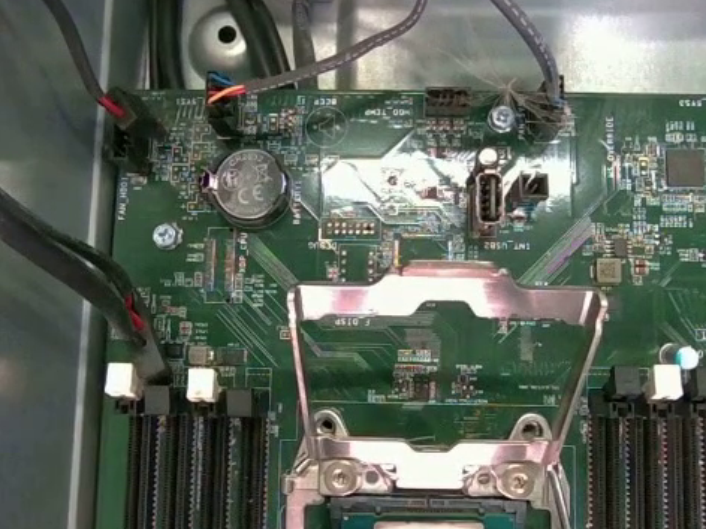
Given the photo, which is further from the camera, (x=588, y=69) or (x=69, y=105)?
(x=588, y=69)

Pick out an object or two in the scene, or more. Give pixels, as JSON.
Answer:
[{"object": "cpu cover", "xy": [447, 305]}]

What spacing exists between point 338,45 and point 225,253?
0.08 meters

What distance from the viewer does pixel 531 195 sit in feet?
0.53

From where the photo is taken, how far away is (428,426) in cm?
15.8

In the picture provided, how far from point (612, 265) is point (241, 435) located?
112 millimetres

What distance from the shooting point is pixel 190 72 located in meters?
0.20

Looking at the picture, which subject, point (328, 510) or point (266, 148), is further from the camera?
point (266, 148)

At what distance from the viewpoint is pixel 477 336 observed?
16.1cm

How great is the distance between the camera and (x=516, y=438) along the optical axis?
15.4 centimetres

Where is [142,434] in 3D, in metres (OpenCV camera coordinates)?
(-0.057, 0.046, 0.159)

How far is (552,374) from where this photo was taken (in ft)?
0.52

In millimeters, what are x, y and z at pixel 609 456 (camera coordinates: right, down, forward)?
(68, 51, 151)

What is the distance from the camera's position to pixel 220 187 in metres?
0.17

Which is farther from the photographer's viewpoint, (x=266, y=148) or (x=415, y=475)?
(x=266, y=148)

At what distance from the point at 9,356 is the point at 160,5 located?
0.12m

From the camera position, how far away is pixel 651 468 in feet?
0.48

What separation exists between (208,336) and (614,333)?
0.369ft
